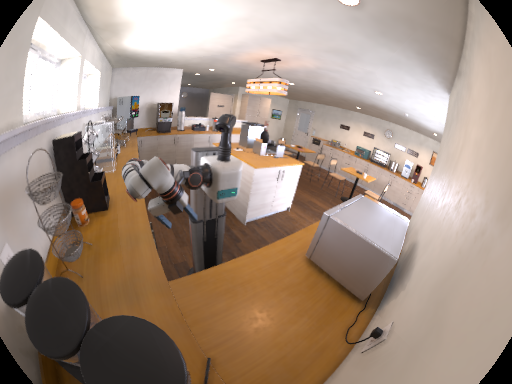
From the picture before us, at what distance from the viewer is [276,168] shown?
2373 mm

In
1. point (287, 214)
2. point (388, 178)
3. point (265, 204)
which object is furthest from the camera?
point (388, 178)

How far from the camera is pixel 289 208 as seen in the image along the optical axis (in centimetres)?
305.7

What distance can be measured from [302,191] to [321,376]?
3.799m

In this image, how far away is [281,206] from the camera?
2.860 meters

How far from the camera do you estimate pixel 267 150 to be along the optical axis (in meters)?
2.876

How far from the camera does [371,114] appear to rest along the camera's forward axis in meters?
4.481

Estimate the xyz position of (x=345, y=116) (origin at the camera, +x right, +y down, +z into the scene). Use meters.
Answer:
(3.335, -2.813, 5.612)

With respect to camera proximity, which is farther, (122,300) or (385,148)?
(385,148)

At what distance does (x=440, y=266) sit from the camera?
0.829ft

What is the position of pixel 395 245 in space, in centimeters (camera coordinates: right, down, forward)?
(60.7, 23.3, 57.9)

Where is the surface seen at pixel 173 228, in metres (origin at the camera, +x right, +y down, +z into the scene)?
(-1.101, 0.487, 2.156)

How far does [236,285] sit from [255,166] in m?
1.604

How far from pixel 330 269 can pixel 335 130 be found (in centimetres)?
657.3

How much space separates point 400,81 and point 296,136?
6.500 m

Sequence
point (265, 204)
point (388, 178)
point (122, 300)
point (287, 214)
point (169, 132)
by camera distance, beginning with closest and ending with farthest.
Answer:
1. point (122, 300)
2. point (265, 204)
3. point (287, 214)
4. point (169, 132)
5. point (388, 178)

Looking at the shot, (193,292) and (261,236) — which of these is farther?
(261,236)

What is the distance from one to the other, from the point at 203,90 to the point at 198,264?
8.875 metres

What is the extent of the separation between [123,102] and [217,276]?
3.705m

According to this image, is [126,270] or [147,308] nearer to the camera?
[147,308]

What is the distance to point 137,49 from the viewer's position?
153.7 cm

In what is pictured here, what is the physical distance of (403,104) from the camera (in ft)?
6.654

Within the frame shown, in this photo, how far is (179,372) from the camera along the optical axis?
127 mm
